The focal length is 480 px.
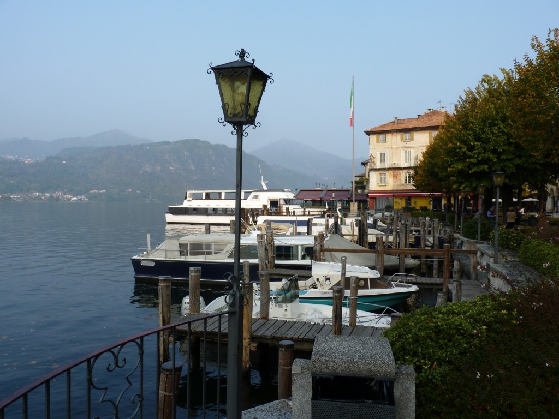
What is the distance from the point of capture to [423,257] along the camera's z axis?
28.1m

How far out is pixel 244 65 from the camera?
509cm

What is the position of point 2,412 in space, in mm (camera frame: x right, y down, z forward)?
(-1834, 1343, 3186)

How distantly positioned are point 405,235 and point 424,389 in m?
24.2

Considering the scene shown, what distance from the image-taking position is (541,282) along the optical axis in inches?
283

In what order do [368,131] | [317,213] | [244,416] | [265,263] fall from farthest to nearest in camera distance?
[368,131] > [317,213] > [265,263] > [244,416]

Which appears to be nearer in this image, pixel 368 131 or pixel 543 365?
pixel 543 365

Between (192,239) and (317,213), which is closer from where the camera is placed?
(192,239)

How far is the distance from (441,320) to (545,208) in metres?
49.5

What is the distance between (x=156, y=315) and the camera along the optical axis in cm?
2100

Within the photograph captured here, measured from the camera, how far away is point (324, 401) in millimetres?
4961

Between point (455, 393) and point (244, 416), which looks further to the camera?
point (244, 416)

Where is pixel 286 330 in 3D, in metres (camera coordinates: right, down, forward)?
(0.20, 3.27, 12.97)

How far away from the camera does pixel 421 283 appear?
2284 centimetres

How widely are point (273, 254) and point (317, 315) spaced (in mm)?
10295

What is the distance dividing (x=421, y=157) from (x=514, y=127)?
38.6 metres

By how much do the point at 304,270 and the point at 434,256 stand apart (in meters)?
7.15

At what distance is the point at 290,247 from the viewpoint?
83.5ft

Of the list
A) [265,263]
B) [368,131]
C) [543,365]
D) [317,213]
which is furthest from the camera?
[368,131]

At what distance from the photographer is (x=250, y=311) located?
11.9 m

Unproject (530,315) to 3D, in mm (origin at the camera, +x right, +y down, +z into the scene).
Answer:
(3169, 1341, 6078)

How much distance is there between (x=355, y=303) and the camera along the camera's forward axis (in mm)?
13422

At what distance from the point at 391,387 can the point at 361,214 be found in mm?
46936
